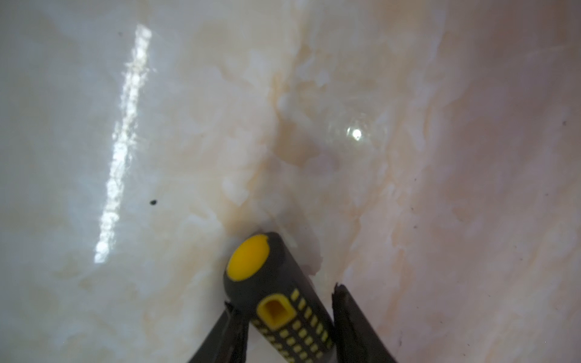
(1) What do the fingertips have to move, sideways, up/down and forward/back, to reach the screwdriver at pixel [276, 283] in centimetres? Leave out the unit. Count right and up and forward as positive.
Solution: (-0.3, 2.8, -1.5)
